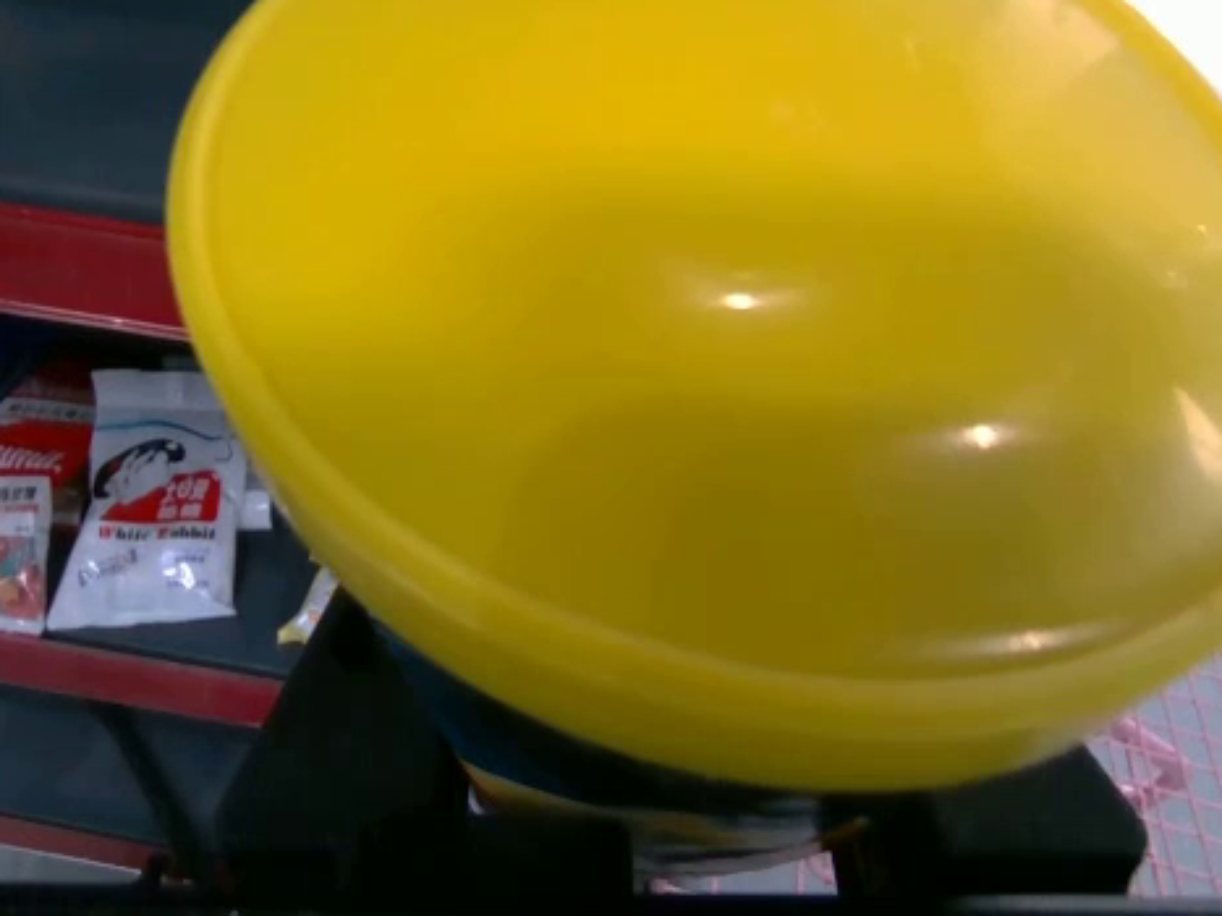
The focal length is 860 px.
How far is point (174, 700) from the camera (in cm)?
65.0
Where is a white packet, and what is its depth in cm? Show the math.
Pixel: (150, 571)
Edges: (139, 623), (165, 373)
Size in pixels = √((165 − 139)² + (623 − 373)²) = 251 px
Physical size ≈ 20.7 cm
Distance = focal length × physical size / size in pixels = 860 × 20.7 / 251 = 70.9 cm
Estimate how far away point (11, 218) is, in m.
0.31
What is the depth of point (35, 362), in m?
0.79
